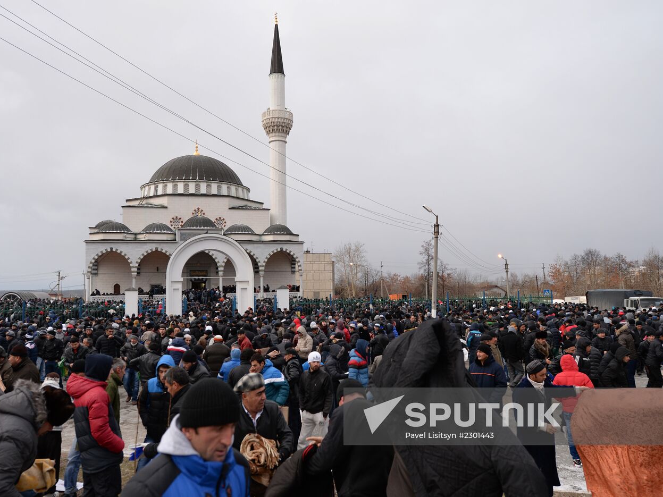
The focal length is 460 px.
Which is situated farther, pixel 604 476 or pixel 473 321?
pixel 473 321

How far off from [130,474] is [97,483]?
5.77 feet

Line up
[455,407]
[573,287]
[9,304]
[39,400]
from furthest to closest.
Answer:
[573,287]
[9,304]
[39,400]
[455,407]

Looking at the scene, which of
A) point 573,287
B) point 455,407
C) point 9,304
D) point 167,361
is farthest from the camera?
point 573,287

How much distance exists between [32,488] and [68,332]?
9.06 m

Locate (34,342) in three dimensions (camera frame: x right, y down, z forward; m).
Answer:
(-6.14, 1.93, 9.31)

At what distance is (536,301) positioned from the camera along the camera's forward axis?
32034mm

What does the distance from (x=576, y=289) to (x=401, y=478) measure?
63293 mm

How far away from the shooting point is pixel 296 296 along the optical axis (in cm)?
3562

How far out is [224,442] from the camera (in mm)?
1977

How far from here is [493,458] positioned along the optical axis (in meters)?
1.88

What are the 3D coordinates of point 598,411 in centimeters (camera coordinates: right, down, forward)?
(162, 99, 286)

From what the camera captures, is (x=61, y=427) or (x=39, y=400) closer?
(x=39, y=400)

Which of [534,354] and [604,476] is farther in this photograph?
[534,354]

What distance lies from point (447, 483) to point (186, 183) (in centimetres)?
4530

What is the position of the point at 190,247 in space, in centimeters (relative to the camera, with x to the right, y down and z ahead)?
(-630, -3, 2027)

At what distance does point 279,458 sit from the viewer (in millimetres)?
3349

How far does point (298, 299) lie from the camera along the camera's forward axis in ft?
98.8

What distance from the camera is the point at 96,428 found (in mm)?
3650

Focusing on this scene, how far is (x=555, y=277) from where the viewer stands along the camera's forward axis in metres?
61.6

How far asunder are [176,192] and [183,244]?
1044 inches

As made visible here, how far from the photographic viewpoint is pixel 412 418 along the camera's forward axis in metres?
2.12

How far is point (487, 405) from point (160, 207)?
145ft
